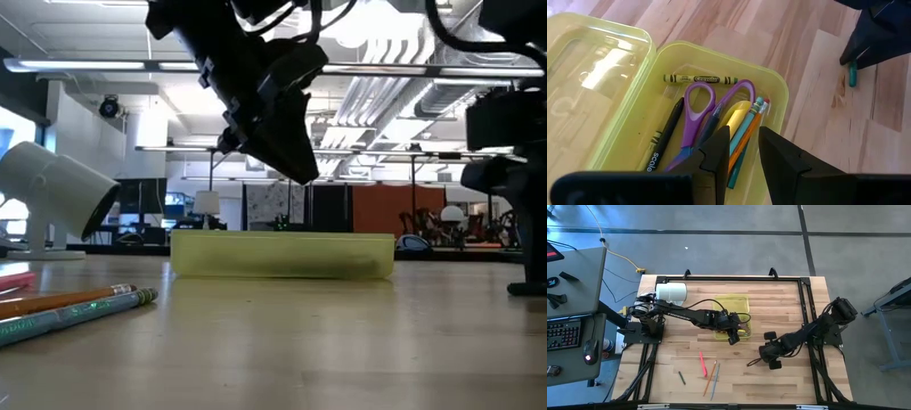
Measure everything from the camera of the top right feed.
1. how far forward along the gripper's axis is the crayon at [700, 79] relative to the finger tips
0.106 meters.
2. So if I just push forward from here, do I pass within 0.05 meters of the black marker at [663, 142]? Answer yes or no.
No.
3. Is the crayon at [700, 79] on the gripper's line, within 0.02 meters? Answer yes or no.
No.
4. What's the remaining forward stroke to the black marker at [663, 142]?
0.065 meters.
